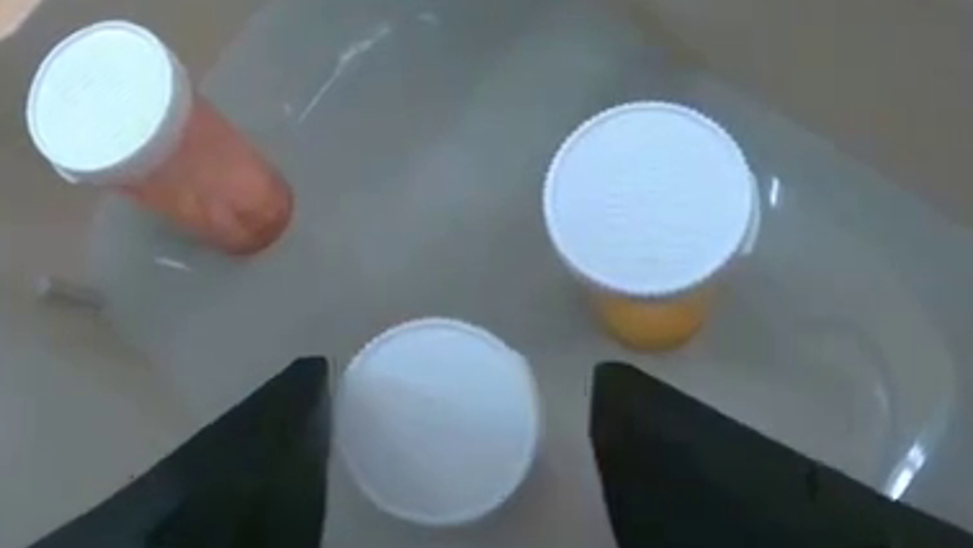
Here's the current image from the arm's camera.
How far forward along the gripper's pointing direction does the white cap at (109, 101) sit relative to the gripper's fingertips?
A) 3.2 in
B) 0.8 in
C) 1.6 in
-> C
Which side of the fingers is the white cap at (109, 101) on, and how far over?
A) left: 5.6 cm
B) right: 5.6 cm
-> A
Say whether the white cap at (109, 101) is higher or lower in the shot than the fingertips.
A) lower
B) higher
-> B
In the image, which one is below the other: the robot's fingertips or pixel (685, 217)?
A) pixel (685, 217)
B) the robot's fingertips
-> B
